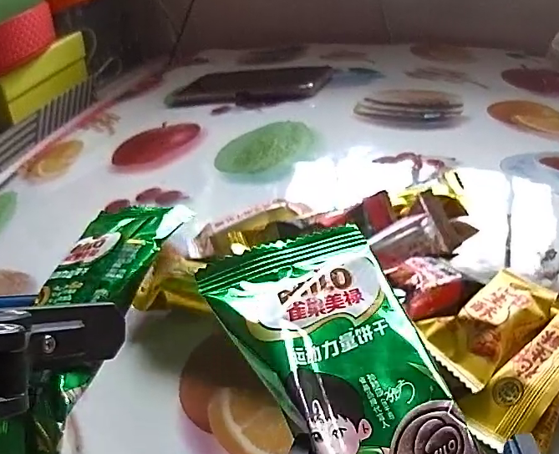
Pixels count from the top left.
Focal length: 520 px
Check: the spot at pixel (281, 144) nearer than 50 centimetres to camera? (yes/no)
yes

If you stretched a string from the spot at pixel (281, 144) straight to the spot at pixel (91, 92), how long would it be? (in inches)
Around 15 inches.

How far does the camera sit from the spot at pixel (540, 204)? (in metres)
Its depth is about 0.28 metres.

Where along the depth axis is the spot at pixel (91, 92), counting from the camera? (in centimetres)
66 centimetres.

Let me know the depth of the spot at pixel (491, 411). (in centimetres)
Roughly 16 centimetres from the viewpoint.

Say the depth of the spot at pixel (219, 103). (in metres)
Somewhere near 0.51 metres.

